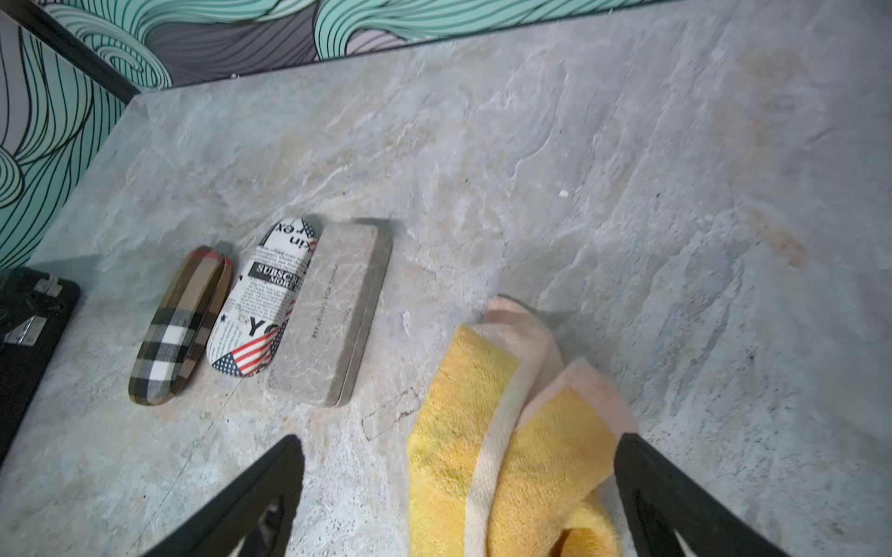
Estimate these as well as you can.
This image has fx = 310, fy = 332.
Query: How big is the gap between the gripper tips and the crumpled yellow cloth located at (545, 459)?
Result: 4.0 in
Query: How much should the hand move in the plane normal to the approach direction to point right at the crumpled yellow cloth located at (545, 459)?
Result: right by 1.8 in; down by 2.9 in
